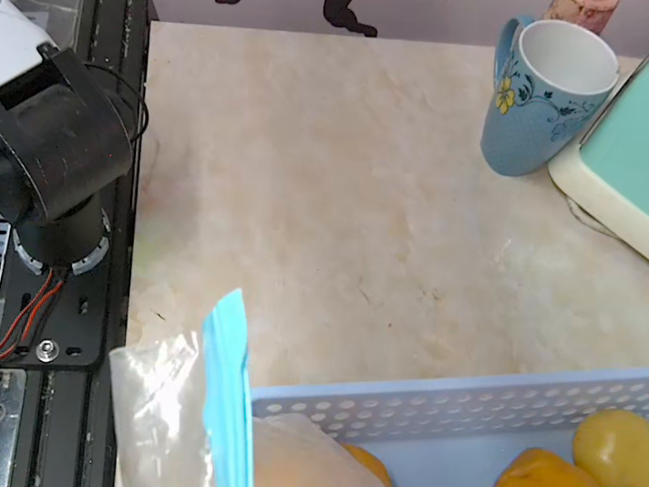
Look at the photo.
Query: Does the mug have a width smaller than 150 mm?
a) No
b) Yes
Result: b
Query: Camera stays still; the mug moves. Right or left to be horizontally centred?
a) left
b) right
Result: a
